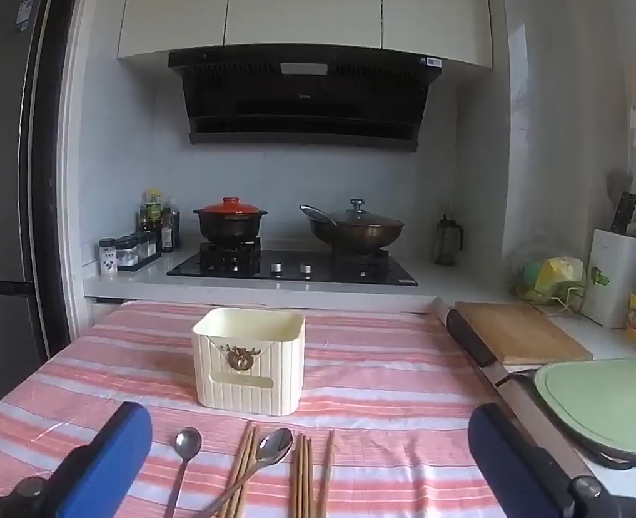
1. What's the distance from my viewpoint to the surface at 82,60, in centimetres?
85.2 cm
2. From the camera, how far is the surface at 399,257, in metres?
1.562 m
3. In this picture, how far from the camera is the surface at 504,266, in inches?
42.9 in
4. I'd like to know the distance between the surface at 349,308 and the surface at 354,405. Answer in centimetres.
45.3 cm
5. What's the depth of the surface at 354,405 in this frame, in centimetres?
57.8 cm
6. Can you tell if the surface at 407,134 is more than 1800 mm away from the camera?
no
